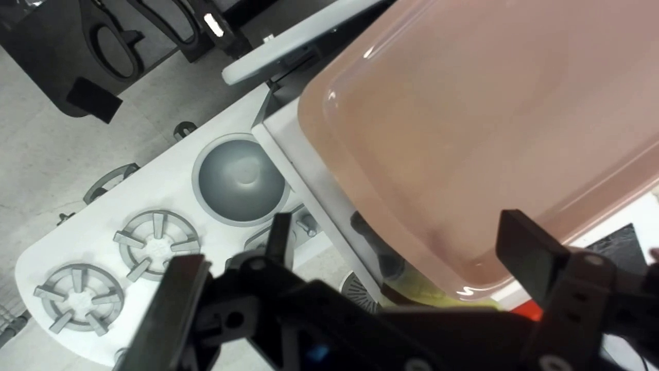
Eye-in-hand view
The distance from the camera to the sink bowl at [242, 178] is 65.6 cm.
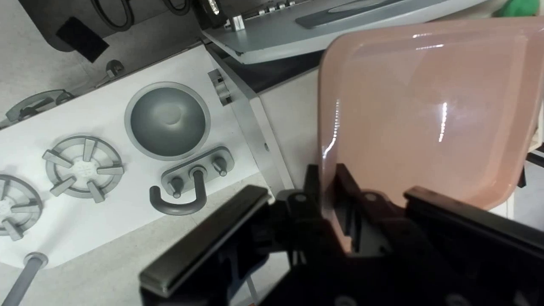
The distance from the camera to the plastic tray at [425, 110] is 21.4 cm.
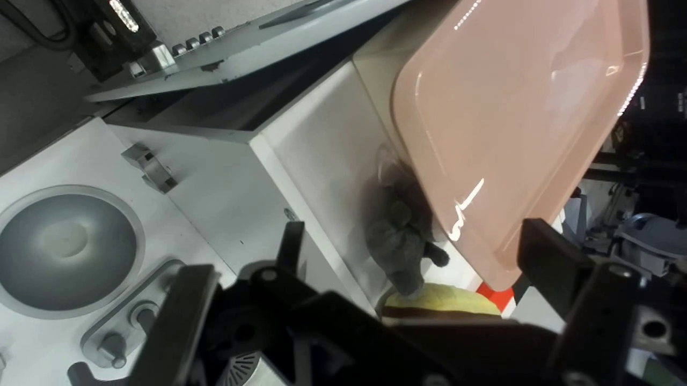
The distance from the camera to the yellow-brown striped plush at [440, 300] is 23.3 cm.
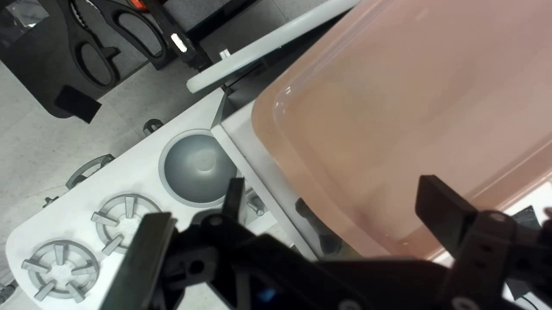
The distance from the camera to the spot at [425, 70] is 17.4 cm.
